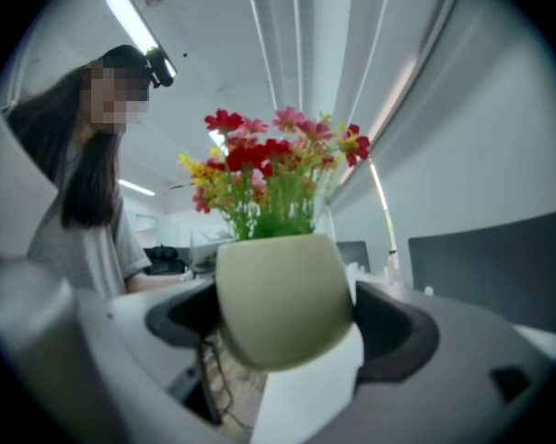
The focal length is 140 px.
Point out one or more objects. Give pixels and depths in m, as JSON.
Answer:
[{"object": "pot", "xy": [283, 302], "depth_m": 0.063}]

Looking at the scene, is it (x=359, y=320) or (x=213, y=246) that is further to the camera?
(x=213, y=246)

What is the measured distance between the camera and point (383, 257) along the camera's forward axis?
108.1 centimetres

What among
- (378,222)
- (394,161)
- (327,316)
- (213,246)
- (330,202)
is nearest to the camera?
(327,316)

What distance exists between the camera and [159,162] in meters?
2.743

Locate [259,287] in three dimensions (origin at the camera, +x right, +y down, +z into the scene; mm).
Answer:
(-9, 32, 65)

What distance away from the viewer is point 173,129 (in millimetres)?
1963

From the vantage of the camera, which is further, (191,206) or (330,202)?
(191,206)

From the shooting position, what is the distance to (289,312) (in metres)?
0.062

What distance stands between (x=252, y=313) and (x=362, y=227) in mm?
1695

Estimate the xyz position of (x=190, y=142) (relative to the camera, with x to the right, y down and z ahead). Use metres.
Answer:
(-1.903, -1.688, 2.454)

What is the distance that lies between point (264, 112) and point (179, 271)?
2784 millimetres

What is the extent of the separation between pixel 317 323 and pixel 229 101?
2.640 metres

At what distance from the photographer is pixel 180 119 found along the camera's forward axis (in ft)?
5.919

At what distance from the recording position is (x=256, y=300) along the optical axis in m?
0.064

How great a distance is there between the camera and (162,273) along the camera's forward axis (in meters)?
1.362

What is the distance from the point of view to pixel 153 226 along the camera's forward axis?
411.7 centimetres

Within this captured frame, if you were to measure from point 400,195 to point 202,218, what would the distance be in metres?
4.458
